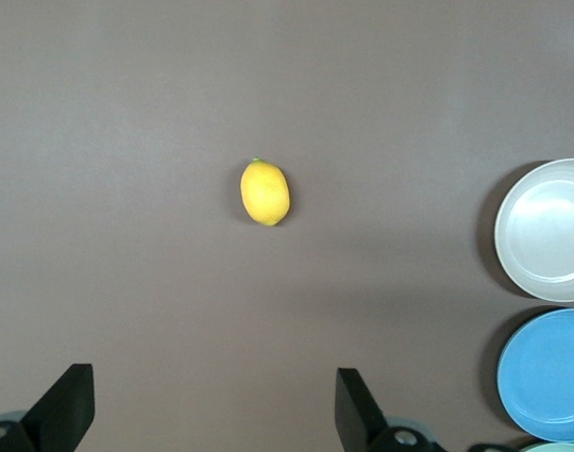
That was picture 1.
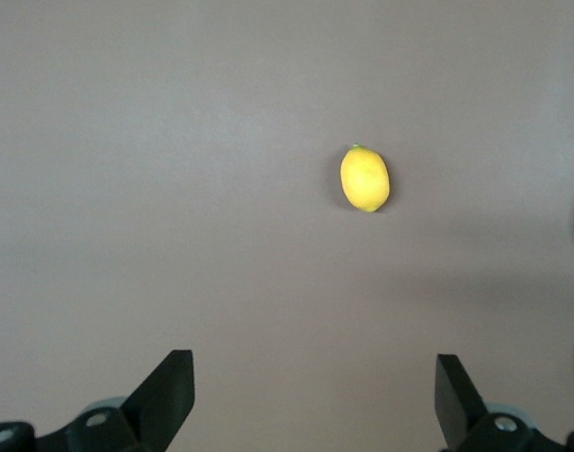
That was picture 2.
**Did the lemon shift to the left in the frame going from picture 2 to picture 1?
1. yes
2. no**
1. yes

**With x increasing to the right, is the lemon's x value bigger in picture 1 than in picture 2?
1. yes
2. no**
2. no

